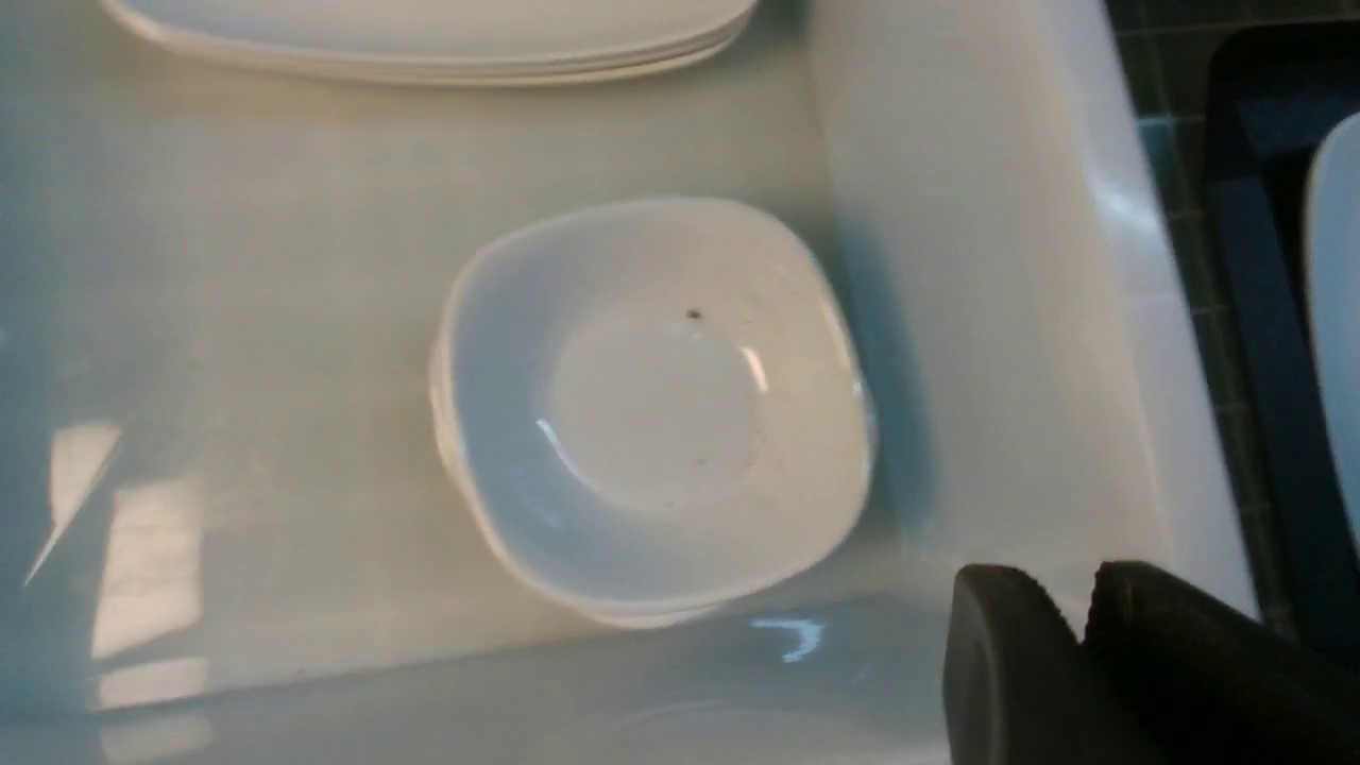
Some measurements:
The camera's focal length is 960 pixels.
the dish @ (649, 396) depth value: 31.2 cm
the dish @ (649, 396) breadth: 12.7 cm
